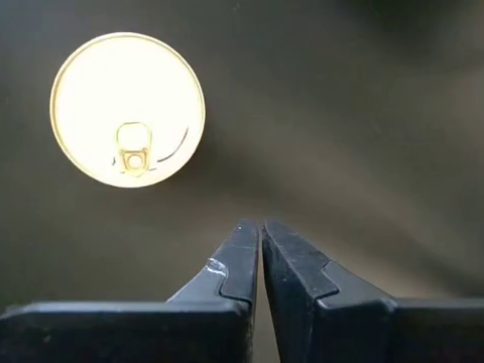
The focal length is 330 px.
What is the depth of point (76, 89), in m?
0.189
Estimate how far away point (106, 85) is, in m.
0.190
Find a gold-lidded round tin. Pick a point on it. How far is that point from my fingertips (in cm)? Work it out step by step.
Where the fingertips would meet: at (266, 238), depth ≈ 10.9 cm
Gold-lidded round tin: at (127, 100), depth ≈ 19.2 cm
Forward = object depth - fingertip depth = 19.2 - 10.9 = 8.3 cm
Right of the fingertips ≈ -7.4 cm
Down from the fingertips ≈ -6.7 cm
Total distance = sqrt(forward^2 + right^2 + down^2) = sqrt(8.3^2 + (-7.4)^2 + (-6.7)^2) = 13.0 cm
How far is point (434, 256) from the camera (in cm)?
26.9
